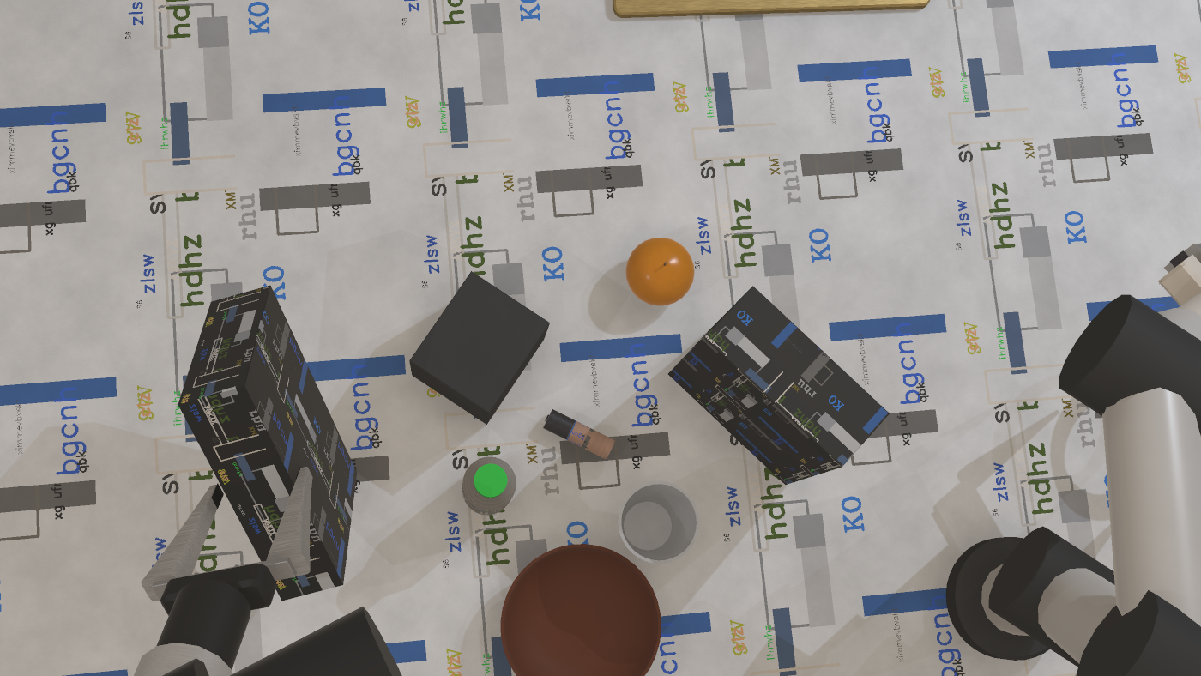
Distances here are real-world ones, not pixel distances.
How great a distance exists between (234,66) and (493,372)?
43.1cm

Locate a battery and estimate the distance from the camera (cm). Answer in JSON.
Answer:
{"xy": [578, 434], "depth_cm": 141.4}

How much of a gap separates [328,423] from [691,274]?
384 mm

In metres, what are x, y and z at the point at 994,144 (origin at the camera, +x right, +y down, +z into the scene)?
(0.422, -0.207, 1.534)

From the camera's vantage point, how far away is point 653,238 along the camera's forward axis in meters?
1.43

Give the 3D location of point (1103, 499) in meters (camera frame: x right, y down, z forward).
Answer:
(0.519, 0.167, 1.478)

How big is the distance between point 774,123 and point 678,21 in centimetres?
14.8

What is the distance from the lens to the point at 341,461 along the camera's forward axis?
1.35 metres

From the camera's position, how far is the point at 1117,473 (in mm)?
1094

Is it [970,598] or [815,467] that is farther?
[970,598]

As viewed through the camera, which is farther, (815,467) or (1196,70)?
(1196,70)

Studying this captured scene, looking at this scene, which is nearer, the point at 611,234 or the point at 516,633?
the point at 516,633

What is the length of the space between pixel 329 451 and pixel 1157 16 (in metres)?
1.01

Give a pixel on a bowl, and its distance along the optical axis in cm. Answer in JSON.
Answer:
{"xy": [581, 616], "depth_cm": 140.0}

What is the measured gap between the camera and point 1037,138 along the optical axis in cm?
154.0

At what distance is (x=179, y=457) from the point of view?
4.565 feet

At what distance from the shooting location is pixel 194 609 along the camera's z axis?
105.0 cm

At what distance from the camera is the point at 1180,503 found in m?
1.06

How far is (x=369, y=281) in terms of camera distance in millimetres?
1440
